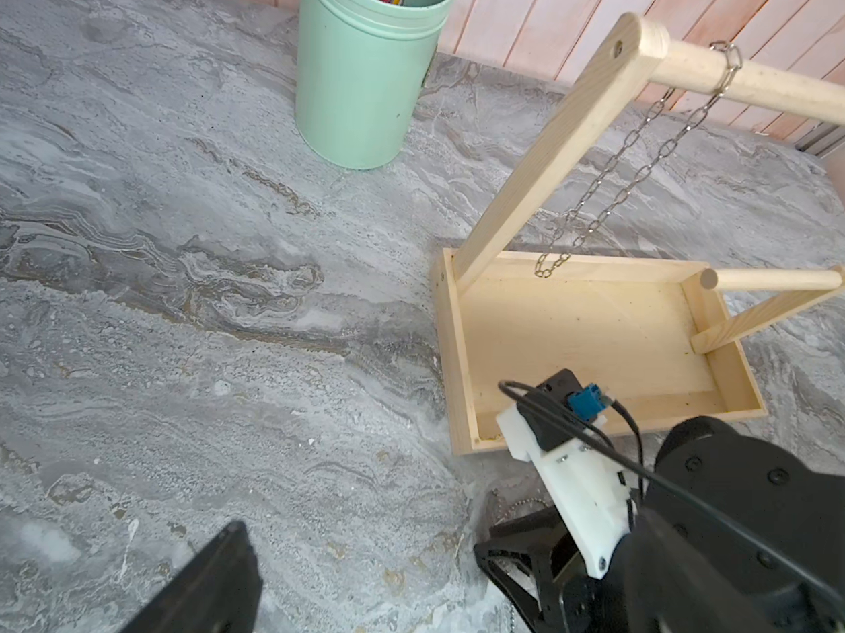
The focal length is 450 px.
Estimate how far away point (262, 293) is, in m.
0.34
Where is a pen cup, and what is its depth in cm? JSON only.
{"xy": [368, 43], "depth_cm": 31.1}
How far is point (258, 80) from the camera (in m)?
0.43
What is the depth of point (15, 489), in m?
0.25
